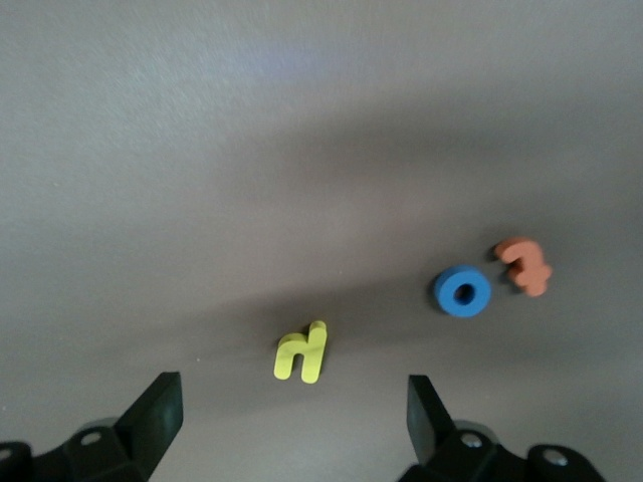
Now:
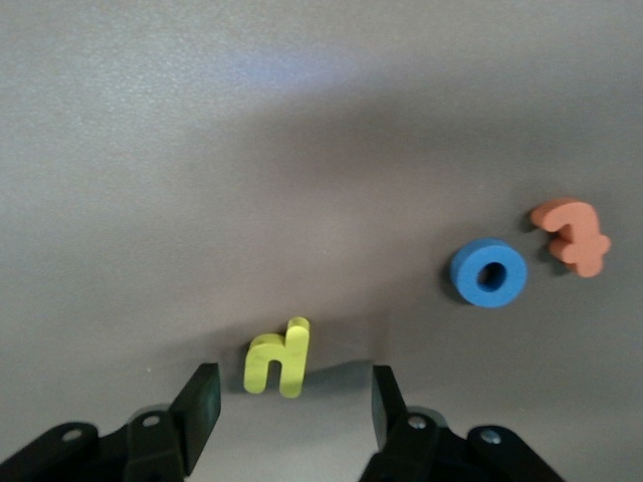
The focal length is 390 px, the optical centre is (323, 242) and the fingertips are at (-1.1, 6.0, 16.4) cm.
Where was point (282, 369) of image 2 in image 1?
[304, 360]
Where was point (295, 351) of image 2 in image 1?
[315, 347]
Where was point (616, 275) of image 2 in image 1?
[555, 295]
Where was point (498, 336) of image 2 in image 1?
[469, 339]
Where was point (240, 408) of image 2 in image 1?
[267, 388]
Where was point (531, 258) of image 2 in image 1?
[494, 281]
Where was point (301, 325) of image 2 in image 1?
[321, 327]
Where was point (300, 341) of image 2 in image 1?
[320, 339]
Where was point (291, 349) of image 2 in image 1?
[312, 345]
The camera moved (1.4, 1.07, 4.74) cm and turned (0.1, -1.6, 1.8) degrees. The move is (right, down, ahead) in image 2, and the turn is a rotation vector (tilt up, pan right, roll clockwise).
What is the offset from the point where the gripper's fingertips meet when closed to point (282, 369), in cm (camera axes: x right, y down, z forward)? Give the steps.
Same point in image 1: (304, 360)
Lens distortion: small
Without the rotation = (304, 360) rotated by (-0.1, 1.6, -1.8) degrees = (319, 361)
Parallax in x = 319 - 282 = 37 px
Pixels from centre = 319 - 323 = -4 px
Depth = (focal length * move right - pixels from centre * move ahead) / parallax = (390 * 1.4 - (-4) * 4.74) / 37 = (546 - (-18.96)) / 37 = 564.96 / 37 = 15.3 cm
Right of the camera = (x - centre x) * depth / focal length = (282 - 323) * 15.3 / 390 = -1.6 cm
Down from the camera = (y - centre y) * depth / focal length = (369 - 242) * 15.3 / 390 = 5.0 cm
From the fingertips = (right, down, depth) - fingertips = (-1.6, 5.0, 15.3) - (-1.1, 6.0, 16.4) = (-0.5, -1.0, -1.1) cm
Between the fingers? maybe
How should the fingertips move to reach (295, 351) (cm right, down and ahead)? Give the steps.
Same point in image 1: (315, 347)
Lens distortion: small
Without the rotation = (315, 347) rotated by (-0.1, 1.6, -1.8) degrees = (329, 348)
Parallax in x = 329 - 295 = 34 px
Pixels from centre = 329 - 323 = 6 px
Depth = (focal length * move right - pixels from centre * move ahead) / parallax = (390 * 1.4 - 6 * 4.74) / 34 = (546 - 28.44) / 34 = 517.56 / 34 = 15.2 cm
Right of the camera = (x - centre x) * depth / focal length = (295 - 323) * 15.2 / 390 = -1.1 cm
Down from the camera = (y - centre y) * depth / focal length = (351 - 242) * 15.2 / 390 = 4.2 cm
From the fingertips = (right, down, depth) - fingertips = (-1.1, 4.2, 15.2) - (-1.1, 6.0, 16.4) = (0.0, -1.8, -1.2) cm
Between the fingers? no
